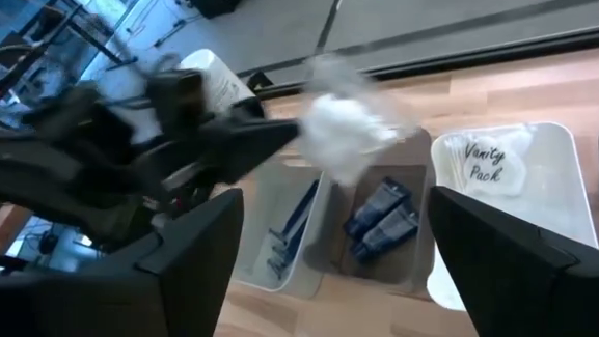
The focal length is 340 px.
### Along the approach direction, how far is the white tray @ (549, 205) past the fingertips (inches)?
8.6 in

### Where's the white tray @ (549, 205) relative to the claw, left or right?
right

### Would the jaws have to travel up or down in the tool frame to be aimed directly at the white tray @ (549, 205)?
down

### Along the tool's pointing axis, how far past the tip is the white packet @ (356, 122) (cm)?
17.3 cm

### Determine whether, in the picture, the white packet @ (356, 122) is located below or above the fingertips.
above

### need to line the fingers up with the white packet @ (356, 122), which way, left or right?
right

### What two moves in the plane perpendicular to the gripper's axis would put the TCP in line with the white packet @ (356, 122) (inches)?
right 1.0 in and down 0.9 in

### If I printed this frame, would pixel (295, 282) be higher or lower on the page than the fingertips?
lower

